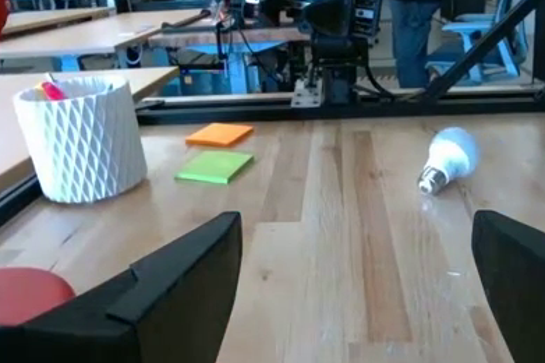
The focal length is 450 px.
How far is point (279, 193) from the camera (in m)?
0.503
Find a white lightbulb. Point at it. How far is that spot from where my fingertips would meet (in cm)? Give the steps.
Where the fingertips would meet: at (363, 231), depth: about 11.0 cm
White lightbulb: at (453, 154), depth: about 49.3 cm
Ahead = object depth - fingertip depth = 49.3 - 11.0 = 38.3 cm
Right of the fingertips: about 13.3 cm
Down from the fingertips: about -1.7 cm
Distance = sqrt(ahead^2 + right^2 + down^2) = sqrt(38.3^2 + 13.3^2 + (-1.7)^2) = 40.6 cm
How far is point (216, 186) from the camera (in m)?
0.528
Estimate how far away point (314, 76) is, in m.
0.871
